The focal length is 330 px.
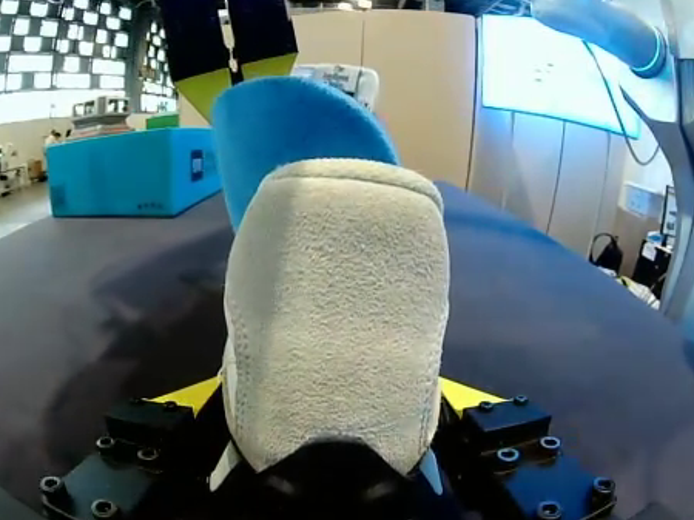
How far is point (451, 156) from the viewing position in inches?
83.57

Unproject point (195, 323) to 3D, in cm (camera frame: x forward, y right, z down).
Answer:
(21.1, -10.7, 4.5)

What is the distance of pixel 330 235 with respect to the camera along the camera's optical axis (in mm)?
71

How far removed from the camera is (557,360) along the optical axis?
0.192m

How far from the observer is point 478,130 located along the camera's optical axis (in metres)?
2.016

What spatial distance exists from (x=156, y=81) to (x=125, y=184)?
6.648m

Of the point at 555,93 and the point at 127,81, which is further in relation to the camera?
the point at 127,81

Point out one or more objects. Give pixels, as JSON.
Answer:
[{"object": "insole", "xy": [287, 133]}]

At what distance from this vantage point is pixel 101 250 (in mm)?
313

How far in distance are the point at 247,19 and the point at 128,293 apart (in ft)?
0.796

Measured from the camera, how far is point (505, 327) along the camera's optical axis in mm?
234

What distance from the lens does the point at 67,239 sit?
338 mm

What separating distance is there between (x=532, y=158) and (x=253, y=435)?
8.563 feet

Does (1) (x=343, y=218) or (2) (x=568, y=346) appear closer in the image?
(1) (x=343, y=218)

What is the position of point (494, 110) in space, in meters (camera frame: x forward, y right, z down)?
(1.778, 0.952, -0.947)

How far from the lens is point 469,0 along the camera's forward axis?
379.6 centimetres

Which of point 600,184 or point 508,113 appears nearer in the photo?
point 508,113

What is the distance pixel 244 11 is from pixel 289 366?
11.1 centimetres
